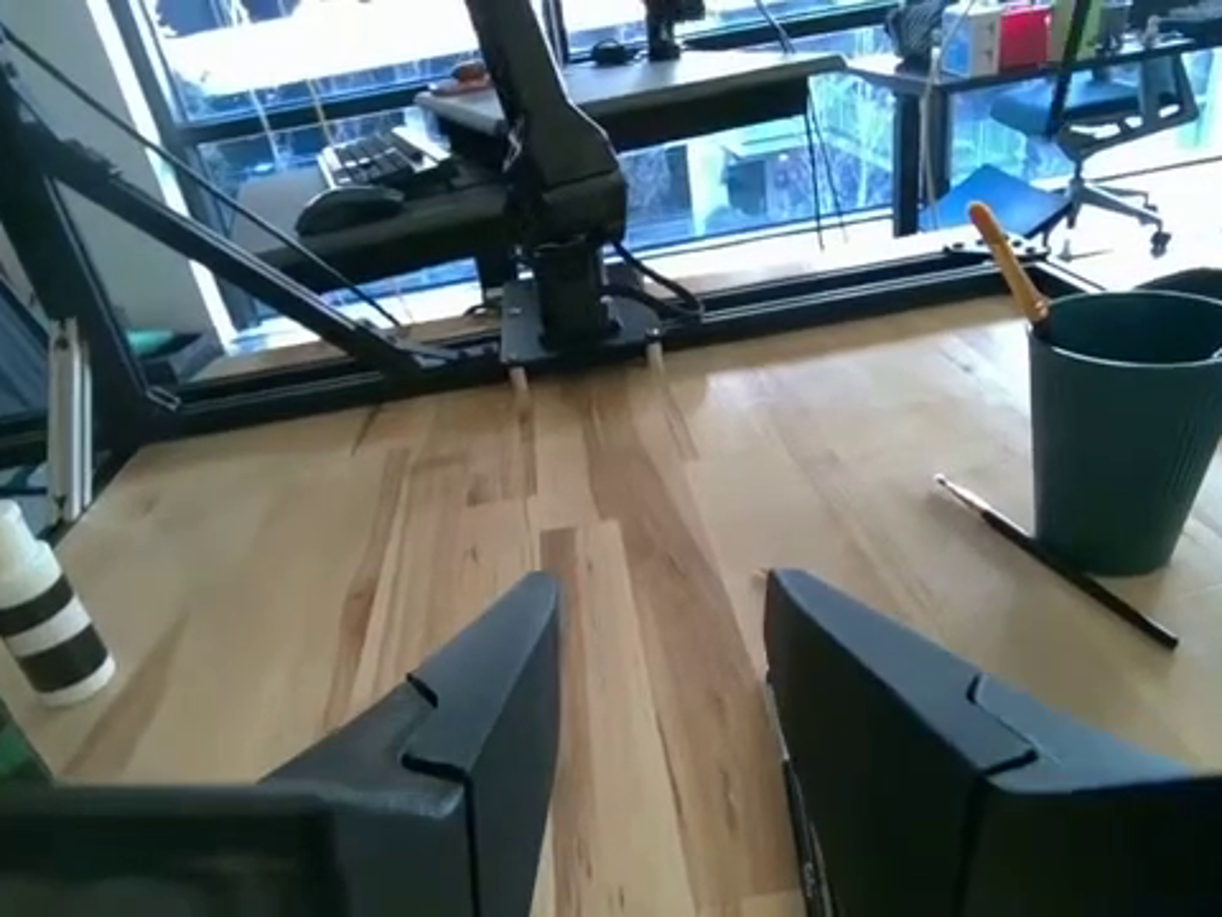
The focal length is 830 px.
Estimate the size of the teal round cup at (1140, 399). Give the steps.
Actual span ≈ 12.3 cm
Edges: (1140, 291), (1140, 571)
Apparent span = 571 − 291 = 280 px
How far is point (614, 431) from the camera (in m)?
0.552
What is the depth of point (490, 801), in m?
0.062
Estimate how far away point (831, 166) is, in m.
3.520
